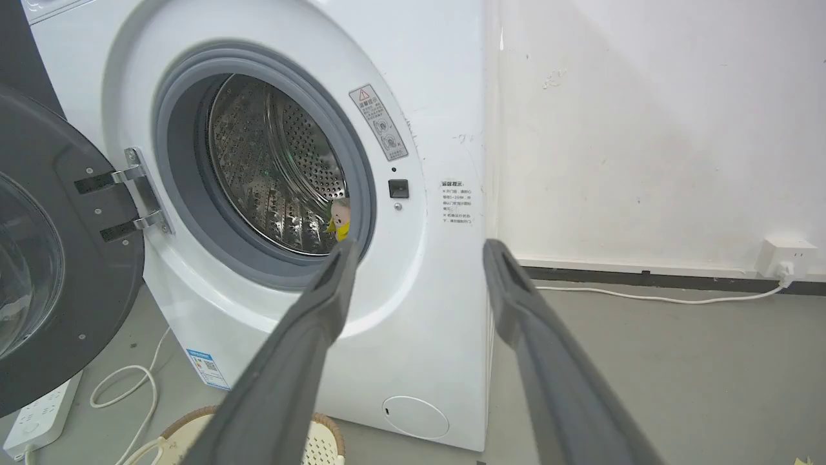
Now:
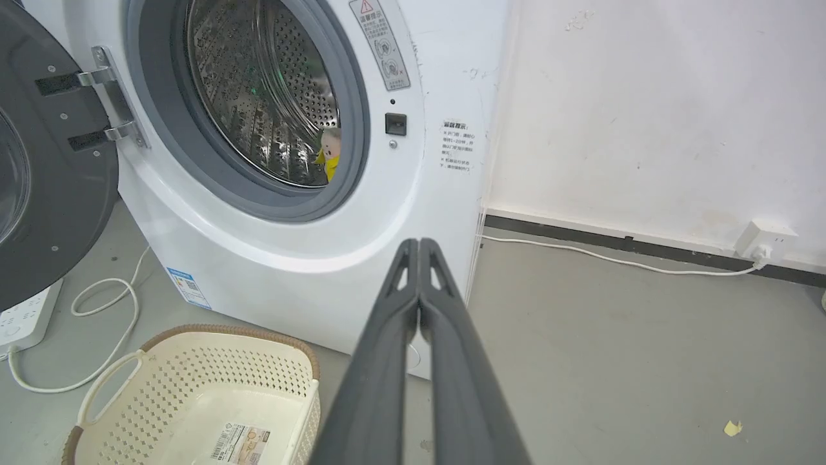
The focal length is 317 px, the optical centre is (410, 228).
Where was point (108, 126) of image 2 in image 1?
[137, 217]
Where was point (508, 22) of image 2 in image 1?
[486, 93]
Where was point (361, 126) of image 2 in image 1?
[367, 193]
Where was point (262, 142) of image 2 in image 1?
[276, 218]
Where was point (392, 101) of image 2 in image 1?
[393, 169]
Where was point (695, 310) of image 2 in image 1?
[731, 340]
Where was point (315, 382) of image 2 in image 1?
[340, 459]
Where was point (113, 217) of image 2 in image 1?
[138, 301]
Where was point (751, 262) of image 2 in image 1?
[776, 281]
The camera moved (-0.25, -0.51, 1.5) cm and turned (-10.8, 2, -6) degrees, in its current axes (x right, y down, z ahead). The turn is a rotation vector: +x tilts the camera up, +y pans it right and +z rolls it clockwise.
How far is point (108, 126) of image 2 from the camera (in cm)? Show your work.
Same point in image 1: (137, 217)
Lens distortion: too large to triangulate
Depth by eye ≈ 43.0 cm
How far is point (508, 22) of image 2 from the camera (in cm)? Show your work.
Same point in image 1: (486, 93)
Lens distortion: small
Without the rotation = (486, 93) rotated by (10.8, -2, 6) degrees = (500, 26)
Shift in x = 500 − 508 = -8 px, too small to triangulate
Depth by eye ≈ 23.4 cm
